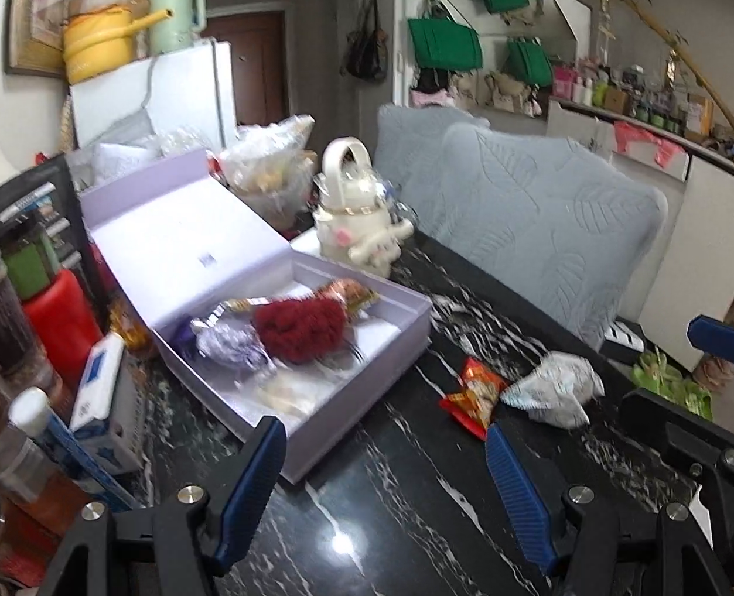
Q1. Need to know the nearer one: the spot at pixel (557, 366) or the spot at pixel (398, 124). Reply in plain English.
A1. Closer: the spot at pixel (557, 366)

Q2. Can you tell me whether the spot at pixel (235, 593) or the spot at pixel (569, 348) is closer to the camera? Reply in plain English.
A2. Going with the spot at pixel (235, 593).

Q3. how far apart the spot at pixel (235, 593) and the spot at pixel (398, 124)
Reply in plain English.
A3. Looks like 45.1 inches.

Q4. How much distance separates the camera from the spot at pixel (641, 219)? Reply in plain English.
A4. It's roughly 15.1 inches from the lens.

Q5. Find the depth of the spot at pixel (416, 348). Reply in plain English.
A5. 14.8 inches from the camera.

Q6. How far away from the viewer does the spot at pixel (514, 476) sit? Reply in plain English.
A6. The camera is 3.2 inches from the spot at pixel (514, 476).

Q7. how far between the spot at pixel (641, 219) and the spot at pixel (514, 476)
Reply in plain English.
A7. 18.9 inches

Q8. How far is the spot at pixel (416, 348) to the spot at pixel (569, 348)? Reply in plain English.
A8. It comes to 7.7 inches.

